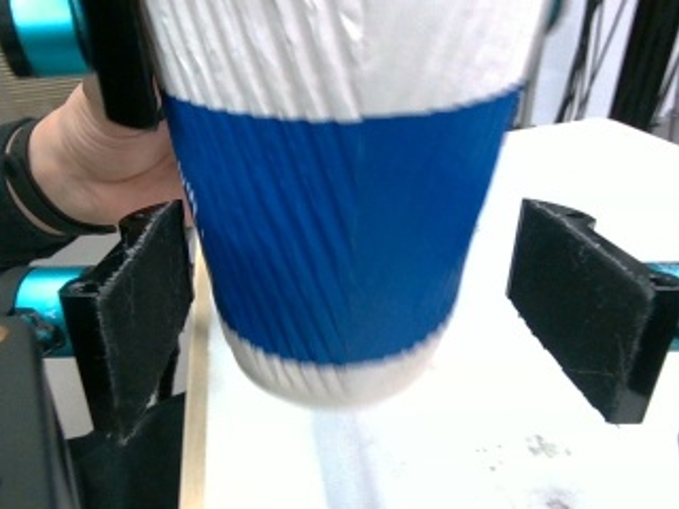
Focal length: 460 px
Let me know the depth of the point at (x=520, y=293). 125mm
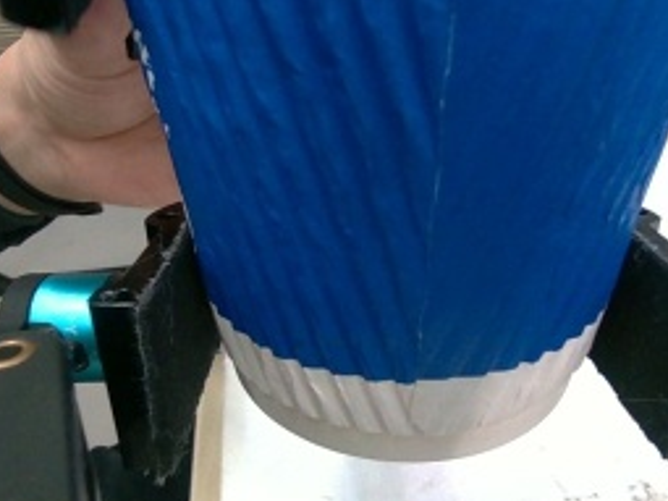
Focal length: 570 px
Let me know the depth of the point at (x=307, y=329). 75mm
